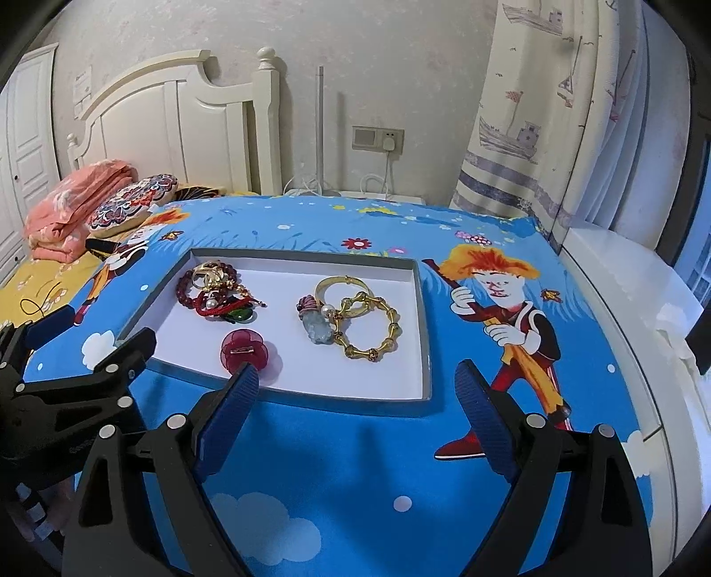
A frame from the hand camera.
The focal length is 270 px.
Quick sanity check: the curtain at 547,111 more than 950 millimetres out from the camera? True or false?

False

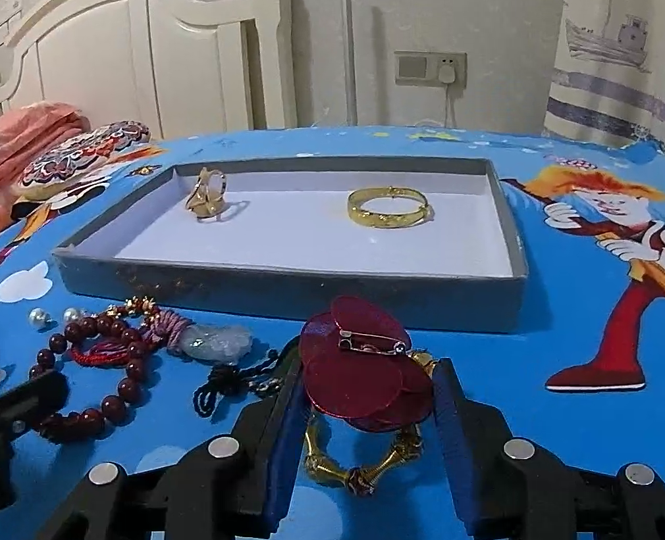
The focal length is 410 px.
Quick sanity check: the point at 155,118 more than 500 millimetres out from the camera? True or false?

True

